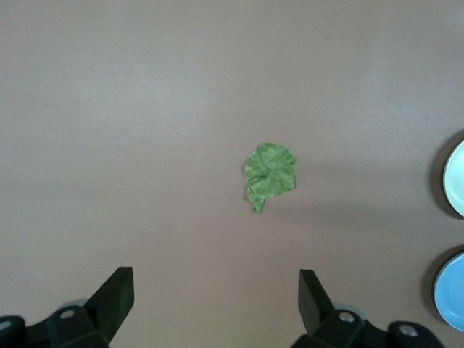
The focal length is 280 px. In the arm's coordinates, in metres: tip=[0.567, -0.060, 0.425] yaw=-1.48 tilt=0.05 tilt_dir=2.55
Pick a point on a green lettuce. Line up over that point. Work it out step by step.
Green lettuce: pixel (270, 167)
Going straight down, the gripper lands at: (236, 180)
Gap right in the picture: about 0.069 m
Gap up in the picture: about 0.028 m
Picture right, in the arm's axes = (cos(yaw), sin(yaw)) = (cos(-1.48), sin(-1.48)) = (0.091, -0.996)
Picture up, in the arm's axes = (-sin(yaw), cos(yaw)) = (0.996, 0.091)
Move = gap right * picture right + gap up * picture up = 0.069 * (0.091, -0.996) + 0.028 * (0.996, 0.091) = (0.034, -0.066) m
Goal = tip + move = (0.567, -0.060) + (0.034, -0.066) = (0.601, -0.126) m
Distance to move = sqrt(0.034^2 + (-0.066)^2) = 0.074 m
Lined up to begin with (within 0.02 m)? 0.074 >= 0.02, so no
